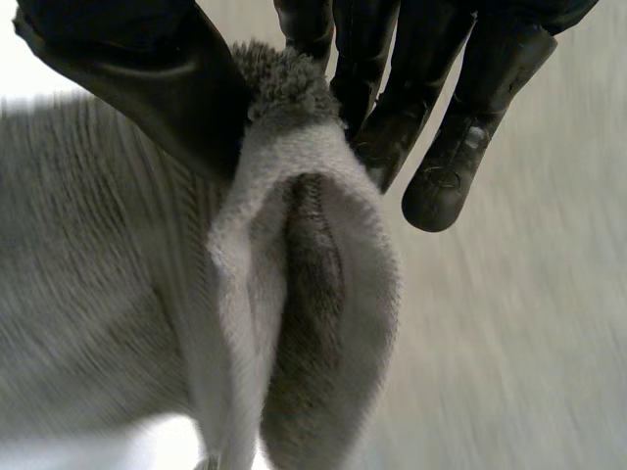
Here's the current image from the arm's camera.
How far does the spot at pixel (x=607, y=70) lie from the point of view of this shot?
19.2 inches, roughly.
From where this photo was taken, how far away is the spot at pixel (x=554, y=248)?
Somewhere near 19.3 inches.
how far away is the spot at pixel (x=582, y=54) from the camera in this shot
Approximately 18.7 inches.
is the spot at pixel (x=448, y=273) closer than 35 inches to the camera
Yes
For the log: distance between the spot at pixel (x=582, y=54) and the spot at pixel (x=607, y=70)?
Around 1.8 inches, point to point.
